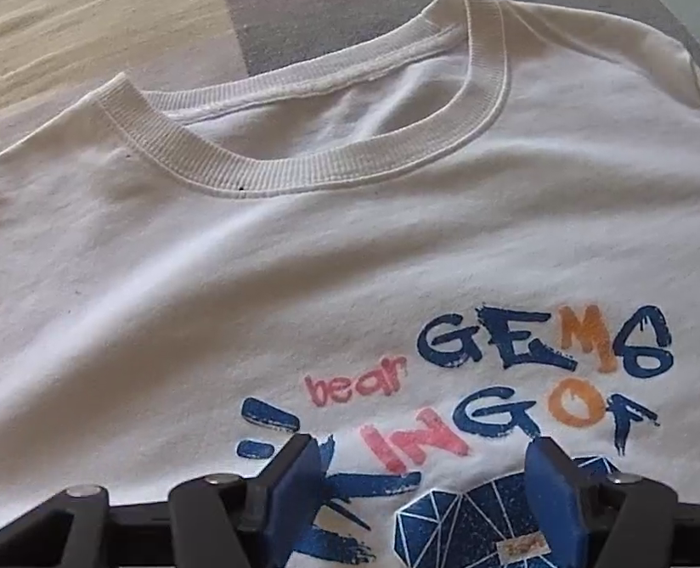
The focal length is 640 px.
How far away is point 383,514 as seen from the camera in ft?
0.535

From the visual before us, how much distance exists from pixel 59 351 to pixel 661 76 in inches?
11.12

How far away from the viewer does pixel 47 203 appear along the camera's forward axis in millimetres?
221

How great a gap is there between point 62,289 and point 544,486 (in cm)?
16.5

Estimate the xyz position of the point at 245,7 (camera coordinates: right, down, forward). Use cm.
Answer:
(-5.3, -13.2, 28.2)

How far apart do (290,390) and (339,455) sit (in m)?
0.025

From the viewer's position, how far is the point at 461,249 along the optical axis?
211 mm

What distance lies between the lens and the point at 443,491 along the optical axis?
165 millimetres

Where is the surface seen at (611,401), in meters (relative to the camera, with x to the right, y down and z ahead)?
(0.080, 0.036, 0.181)

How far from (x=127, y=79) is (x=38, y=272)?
8.6 cm

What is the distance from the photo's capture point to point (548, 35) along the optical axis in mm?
278

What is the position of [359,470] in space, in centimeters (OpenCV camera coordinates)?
(0.2, 5.1, 17.0)

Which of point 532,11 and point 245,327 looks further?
point 532,11

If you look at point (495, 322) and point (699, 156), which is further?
point (699, 156)

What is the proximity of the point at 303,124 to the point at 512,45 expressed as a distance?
10.8 cm

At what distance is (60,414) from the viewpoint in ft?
0.582

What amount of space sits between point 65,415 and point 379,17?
0.218 m

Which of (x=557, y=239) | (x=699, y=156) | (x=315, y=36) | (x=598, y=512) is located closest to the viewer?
(x=598, y=512)

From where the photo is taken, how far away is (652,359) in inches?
7.42

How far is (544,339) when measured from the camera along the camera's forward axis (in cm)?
19.3

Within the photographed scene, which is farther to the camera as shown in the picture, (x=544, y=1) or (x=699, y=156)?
(x=544, y=1)

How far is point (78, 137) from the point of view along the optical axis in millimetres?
233

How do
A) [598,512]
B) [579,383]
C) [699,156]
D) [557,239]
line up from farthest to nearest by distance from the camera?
[699,156] > [557,239] > [579,383] > [598,512]
